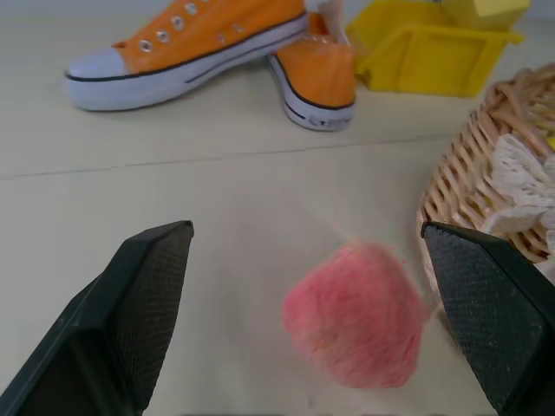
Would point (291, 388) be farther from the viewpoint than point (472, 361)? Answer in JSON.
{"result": true}
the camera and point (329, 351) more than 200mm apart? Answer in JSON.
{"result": false}
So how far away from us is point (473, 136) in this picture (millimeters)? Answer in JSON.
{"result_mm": 186}
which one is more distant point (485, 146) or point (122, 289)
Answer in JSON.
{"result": "point (485, 146)"}
